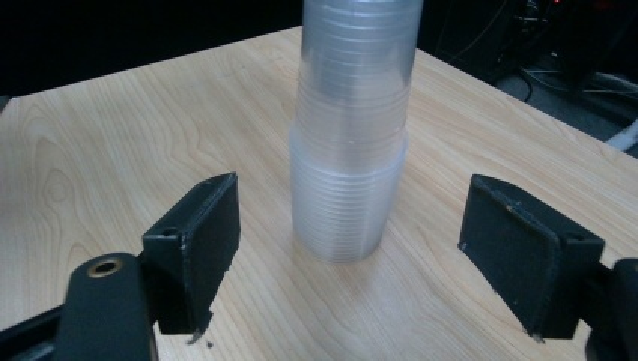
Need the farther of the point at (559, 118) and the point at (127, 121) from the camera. The point at (559, 118)
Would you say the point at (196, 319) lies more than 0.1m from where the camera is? No
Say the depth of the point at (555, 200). 0.288m
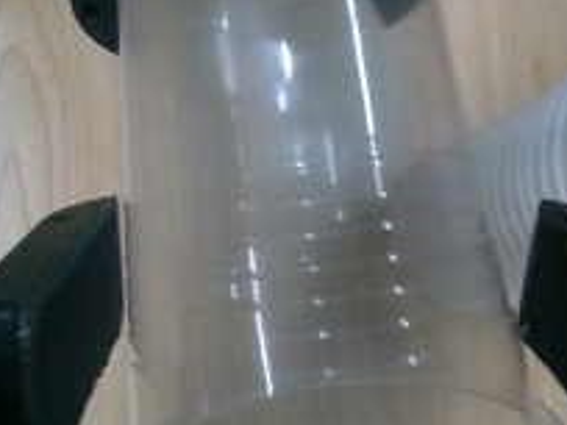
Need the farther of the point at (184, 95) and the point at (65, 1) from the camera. The point at (65, 1)
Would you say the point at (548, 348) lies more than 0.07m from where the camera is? Yes
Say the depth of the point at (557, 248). 0.092m
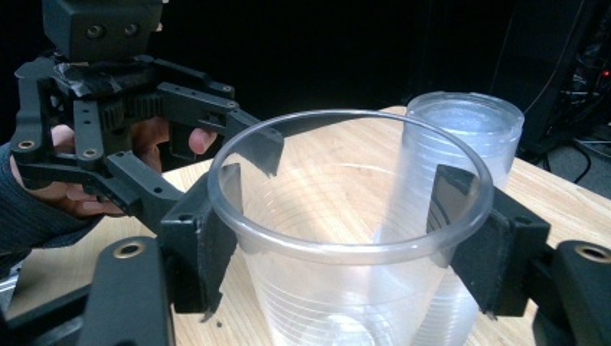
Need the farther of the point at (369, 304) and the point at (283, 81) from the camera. The point at (283, 81)
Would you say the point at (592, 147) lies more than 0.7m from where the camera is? Yes
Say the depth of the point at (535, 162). 1.389m
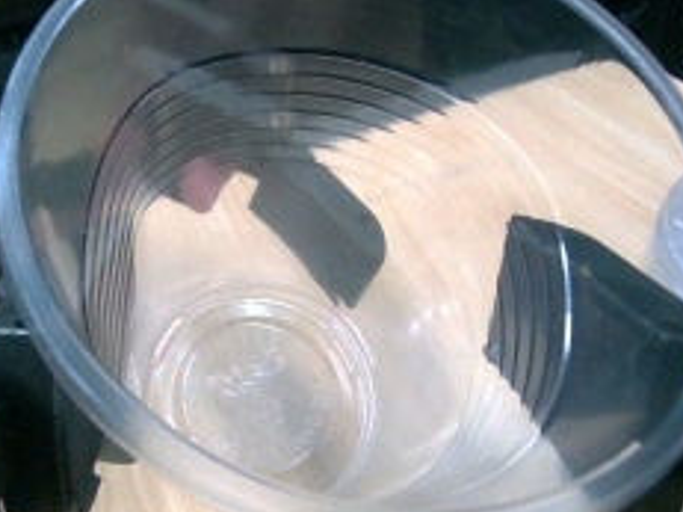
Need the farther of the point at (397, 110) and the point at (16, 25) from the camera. The point at (16, 25)
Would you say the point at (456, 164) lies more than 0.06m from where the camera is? Yes
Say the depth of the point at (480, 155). 0.124m
